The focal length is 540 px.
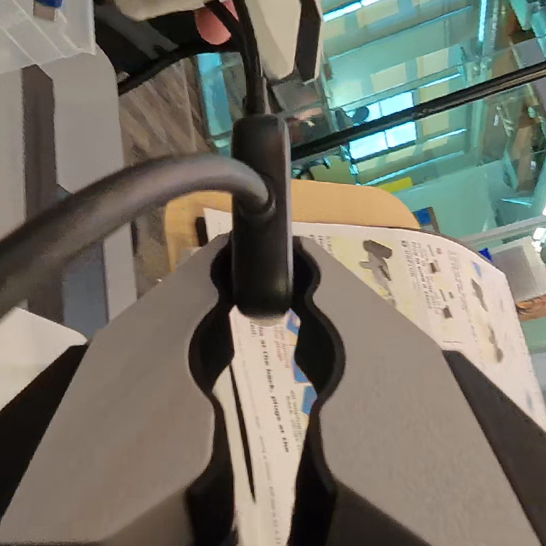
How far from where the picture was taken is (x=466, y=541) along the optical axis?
0.209 ft

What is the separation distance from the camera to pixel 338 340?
0.10 metres

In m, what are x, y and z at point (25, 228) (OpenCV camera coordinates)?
(-0.025, -0.004, 0.056)

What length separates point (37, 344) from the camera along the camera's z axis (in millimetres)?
434

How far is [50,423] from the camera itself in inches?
3.06

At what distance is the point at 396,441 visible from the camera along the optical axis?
76 millimetres

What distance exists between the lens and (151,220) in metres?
2.60

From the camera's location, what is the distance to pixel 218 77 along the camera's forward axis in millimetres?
4568

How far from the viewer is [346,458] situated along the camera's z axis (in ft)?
0.24

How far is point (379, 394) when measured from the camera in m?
0.08
